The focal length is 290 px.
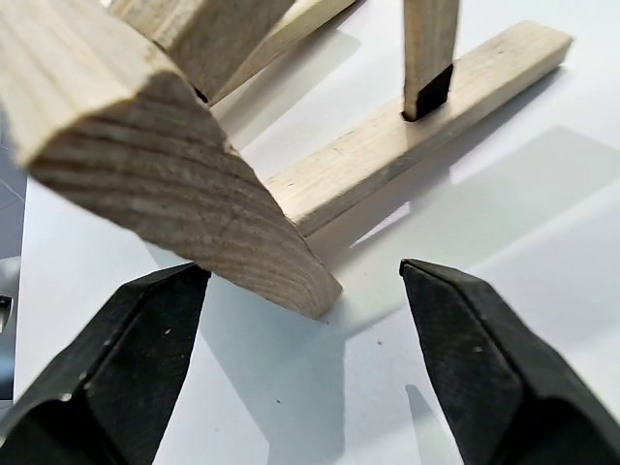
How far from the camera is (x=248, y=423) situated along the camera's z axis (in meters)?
0.130

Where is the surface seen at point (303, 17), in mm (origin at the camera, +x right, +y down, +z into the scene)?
(-3, -175, 222)

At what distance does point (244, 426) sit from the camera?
130 mm

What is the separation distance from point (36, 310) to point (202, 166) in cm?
24.2

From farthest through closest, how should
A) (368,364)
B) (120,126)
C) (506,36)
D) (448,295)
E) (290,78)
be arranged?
1. (290,78)
2. (506,36)
3. (368,364)
4. (448,295)
5. (120,126)

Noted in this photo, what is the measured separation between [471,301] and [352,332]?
7.7cm

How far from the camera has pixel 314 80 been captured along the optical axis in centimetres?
23.2

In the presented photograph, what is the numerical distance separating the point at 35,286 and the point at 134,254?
0.293 ft

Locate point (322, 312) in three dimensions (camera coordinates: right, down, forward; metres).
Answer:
(0.007, 0.029, 0.137)

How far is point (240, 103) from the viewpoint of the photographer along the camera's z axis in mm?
245

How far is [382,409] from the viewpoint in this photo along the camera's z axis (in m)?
0.119

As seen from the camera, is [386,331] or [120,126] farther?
[386,331]

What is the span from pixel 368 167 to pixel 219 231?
0.327 ft

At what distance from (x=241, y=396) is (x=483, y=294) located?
11.3 cm

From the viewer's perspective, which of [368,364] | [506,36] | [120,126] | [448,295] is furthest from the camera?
[506,36]

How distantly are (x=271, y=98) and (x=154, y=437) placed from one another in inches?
9.33

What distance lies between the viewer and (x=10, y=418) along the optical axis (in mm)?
46

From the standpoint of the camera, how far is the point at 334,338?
5.30 inches

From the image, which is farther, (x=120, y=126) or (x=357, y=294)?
(x=357, y=294)

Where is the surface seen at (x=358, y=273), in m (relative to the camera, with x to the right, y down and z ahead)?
(0.025, 0.012, 0.145)

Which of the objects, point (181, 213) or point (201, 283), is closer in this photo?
point (181, 213)

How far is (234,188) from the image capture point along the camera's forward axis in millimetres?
63

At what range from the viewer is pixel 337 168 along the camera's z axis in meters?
0.149
